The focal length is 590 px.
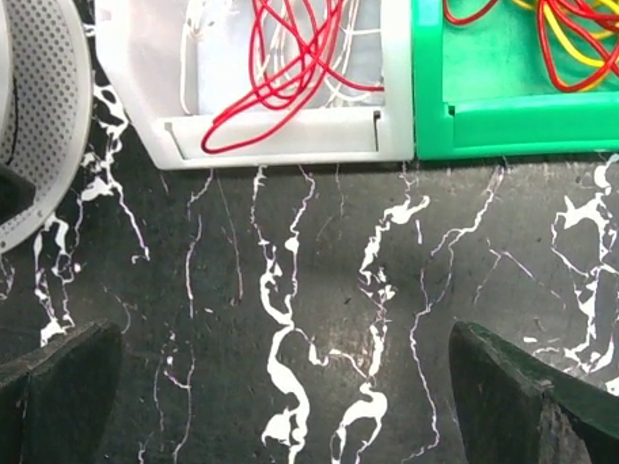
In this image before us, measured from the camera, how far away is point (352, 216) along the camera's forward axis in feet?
0.964

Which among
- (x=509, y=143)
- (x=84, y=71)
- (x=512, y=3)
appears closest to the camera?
(x=509, y=143)

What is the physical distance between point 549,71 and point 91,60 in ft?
0.751

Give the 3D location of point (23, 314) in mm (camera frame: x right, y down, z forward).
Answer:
(-163, 47, 333)

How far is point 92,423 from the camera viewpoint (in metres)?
0.127

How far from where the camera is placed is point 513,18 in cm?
27.0

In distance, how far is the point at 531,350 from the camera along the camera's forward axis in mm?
279

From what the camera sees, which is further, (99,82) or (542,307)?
(99,82)

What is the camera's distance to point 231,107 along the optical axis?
9.73 inches

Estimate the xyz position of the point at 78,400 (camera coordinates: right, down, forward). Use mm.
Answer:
(-48, 35, 119)

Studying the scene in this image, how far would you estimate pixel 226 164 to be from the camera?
27.3 centimetres

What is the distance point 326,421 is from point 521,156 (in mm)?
163

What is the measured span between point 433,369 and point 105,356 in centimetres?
19.2

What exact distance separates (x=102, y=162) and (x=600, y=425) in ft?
0.959

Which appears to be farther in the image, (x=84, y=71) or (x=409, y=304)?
(x=84, y=71)

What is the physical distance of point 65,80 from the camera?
0.316 m

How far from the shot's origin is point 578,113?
0.757 ft

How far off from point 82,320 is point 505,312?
0.226m

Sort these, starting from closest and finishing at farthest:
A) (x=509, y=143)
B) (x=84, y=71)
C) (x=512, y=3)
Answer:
(x=509, y=143) → (x=512, y=3) → (x=84, y=71)

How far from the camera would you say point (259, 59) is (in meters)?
0.292

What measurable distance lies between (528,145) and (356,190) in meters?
0.085

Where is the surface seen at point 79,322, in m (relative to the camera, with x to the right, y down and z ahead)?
(-0.129, 0.051, 0.326)

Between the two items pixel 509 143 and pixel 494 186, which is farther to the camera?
pixel 494 186
